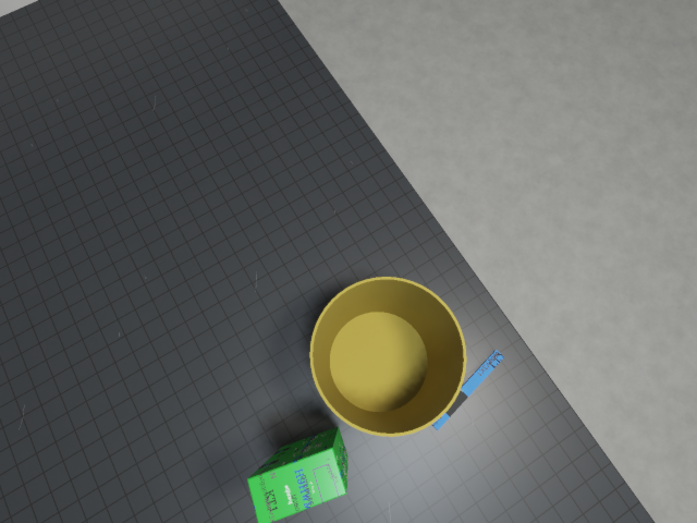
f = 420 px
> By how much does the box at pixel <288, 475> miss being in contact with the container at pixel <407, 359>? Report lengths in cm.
1.8
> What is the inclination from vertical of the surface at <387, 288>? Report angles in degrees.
3
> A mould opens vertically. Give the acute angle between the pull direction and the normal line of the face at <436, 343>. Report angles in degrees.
85
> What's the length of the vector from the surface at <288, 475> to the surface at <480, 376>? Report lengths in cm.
26.9
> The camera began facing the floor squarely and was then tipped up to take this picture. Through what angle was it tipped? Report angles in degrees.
16
